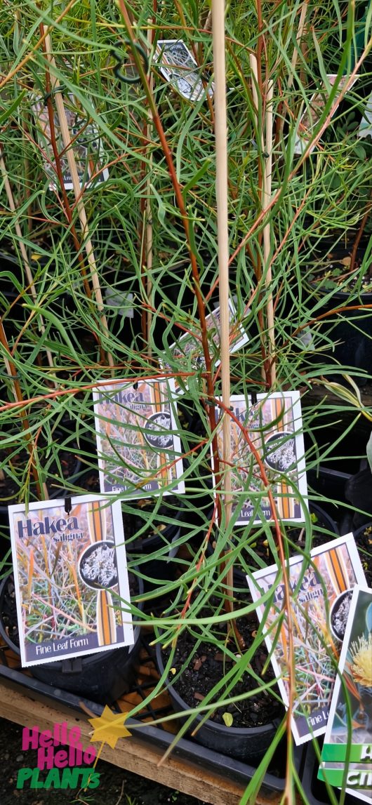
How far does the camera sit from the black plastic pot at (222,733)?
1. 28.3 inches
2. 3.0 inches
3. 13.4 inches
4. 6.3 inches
1
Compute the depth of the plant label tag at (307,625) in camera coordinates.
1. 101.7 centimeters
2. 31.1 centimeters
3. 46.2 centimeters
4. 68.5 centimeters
4
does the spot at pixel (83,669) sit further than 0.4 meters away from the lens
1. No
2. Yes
2
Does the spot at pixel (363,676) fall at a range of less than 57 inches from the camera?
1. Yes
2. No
1
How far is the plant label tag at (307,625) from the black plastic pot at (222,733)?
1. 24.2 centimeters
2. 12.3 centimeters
2
